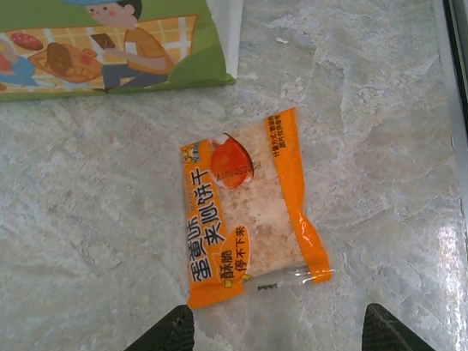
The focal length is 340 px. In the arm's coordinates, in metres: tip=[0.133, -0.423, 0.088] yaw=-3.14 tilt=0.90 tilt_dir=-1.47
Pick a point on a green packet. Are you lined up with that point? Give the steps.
Green packet: at (63, 47)
Spot straight below the gripper: (297, 337)
Error right in the image ≈ -0.125 m
Error up in the image ≈ 0.152 m
Image right, in the arm's axes = (cos(yaw), sin(yaw)) = (cos(-3.14), sin(-3.14)) = (-1.000, -0.002)
Image up, in the arm's axes = (-sin(yaw), cos(yaw)) = (0.002, -1.000)
Move = error right * image right + error up * image up = -0.125 * (-1.000, -0.002) + 0.152 * (0.002, -1.000) = (0.125, -0.152) m
Target = tip + move = (0.133, -0.423) + (0.125, -0.152) = (0.258, -0.575) m
Distance to move = sqrt(0.125^2 + (-0.152)^2) = 0.197 m
Lined up (within 0.02 m)? 0.197 >= 0.02, so no
